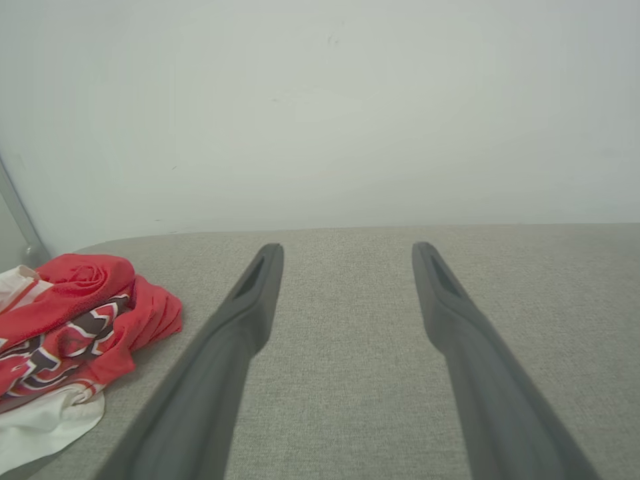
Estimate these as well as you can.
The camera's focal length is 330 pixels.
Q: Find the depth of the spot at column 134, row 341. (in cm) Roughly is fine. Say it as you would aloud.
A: twenty-seven centimetres
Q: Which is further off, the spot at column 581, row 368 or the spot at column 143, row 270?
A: the spot at column 143, row 270
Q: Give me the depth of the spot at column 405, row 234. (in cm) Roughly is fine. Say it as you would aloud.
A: forty-five centimetres
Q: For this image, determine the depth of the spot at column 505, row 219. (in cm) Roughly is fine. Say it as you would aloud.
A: sixty-five centimetres
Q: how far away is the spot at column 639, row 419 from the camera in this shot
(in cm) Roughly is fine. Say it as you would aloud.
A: nineteen centimetres
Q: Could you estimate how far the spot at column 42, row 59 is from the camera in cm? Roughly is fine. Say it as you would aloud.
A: fifty-nine centimetres
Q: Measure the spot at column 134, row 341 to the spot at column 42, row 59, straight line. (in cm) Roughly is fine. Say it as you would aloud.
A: sixty-one centimetres
